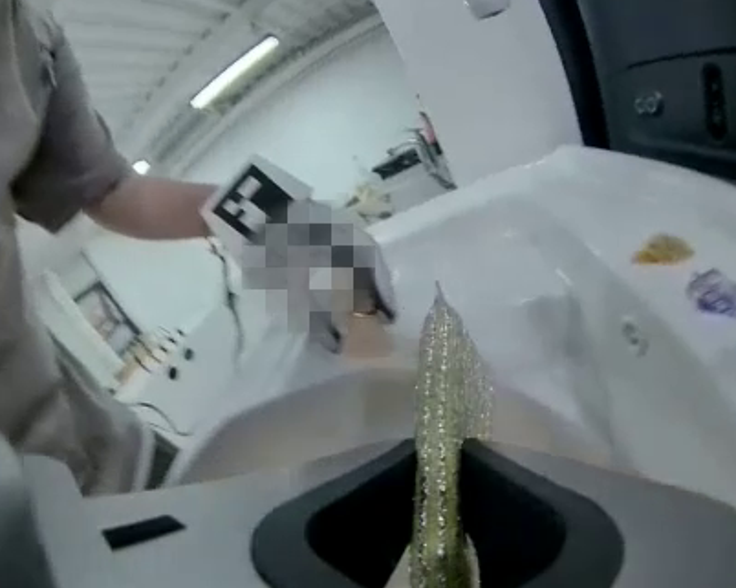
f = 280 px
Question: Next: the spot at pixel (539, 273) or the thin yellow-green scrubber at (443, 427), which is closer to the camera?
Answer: Pretty sure it's the thin yellow-green scrubber at (443, 427).

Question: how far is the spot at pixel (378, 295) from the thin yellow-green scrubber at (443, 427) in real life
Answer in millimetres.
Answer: About 201 mm.

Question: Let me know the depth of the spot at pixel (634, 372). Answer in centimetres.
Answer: Roughly 12.6 cm.

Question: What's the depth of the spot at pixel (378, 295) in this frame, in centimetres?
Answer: It's roughly 28.7 cm from the lens.

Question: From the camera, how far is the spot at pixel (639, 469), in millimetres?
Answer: Close to 112 mm.

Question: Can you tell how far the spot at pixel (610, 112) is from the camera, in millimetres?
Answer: It's 302 mm away.

